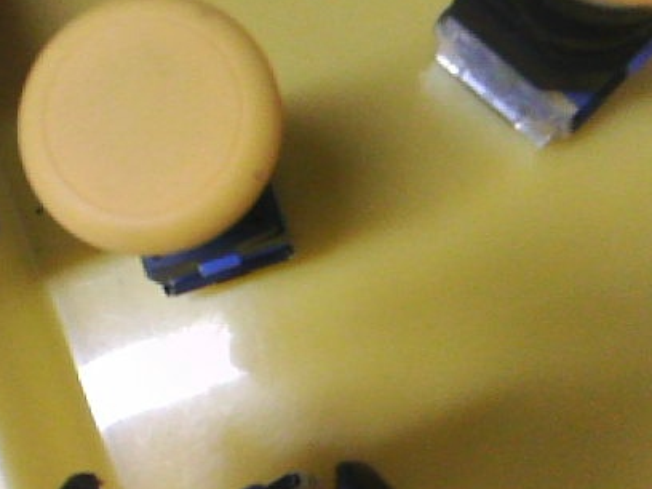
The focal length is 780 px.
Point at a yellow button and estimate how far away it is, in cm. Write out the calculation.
Pixel: (151, 104)
Edges: (19, 123), (282, 123)
Apparent size = 282 − 19 = 263 px
Physical size ≈ 3.8 cm
Depth = focal length × physical size ÷ apparent size = 780 × 3.8 ÷ 263 = 11.3 cm
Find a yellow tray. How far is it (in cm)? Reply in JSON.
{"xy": [492, 323], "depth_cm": 17.5}
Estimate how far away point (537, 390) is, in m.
0.173
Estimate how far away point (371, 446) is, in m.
0.177
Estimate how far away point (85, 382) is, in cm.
19.0
